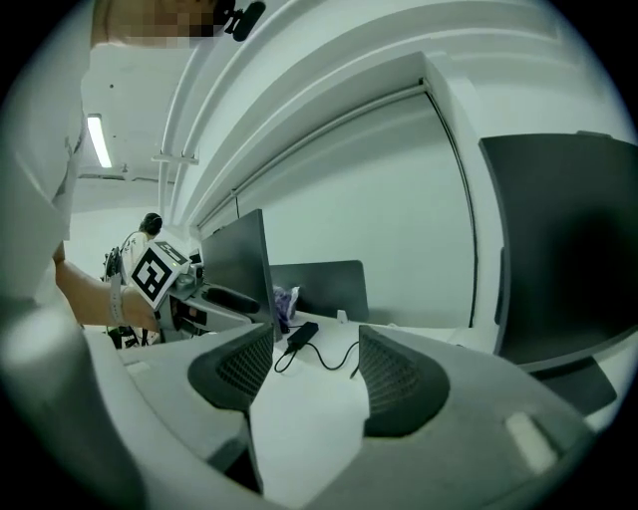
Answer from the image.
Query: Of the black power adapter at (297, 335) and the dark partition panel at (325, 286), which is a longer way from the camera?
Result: dark partition panel
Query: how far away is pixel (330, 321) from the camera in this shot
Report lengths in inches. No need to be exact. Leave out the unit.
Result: 23
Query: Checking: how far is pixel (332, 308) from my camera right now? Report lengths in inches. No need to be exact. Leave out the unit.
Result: 23
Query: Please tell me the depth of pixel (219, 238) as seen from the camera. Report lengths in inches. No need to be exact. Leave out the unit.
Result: 18
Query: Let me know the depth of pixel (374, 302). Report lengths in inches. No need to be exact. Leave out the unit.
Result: 29
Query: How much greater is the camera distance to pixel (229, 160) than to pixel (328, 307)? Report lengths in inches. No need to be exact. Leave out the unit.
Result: 19
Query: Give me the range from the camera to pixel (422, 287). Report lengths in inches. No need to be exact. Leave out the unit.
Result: 24
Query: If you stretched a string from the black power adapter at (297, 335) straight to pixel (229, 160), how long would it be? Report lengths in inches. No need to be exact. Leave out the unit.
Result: 54
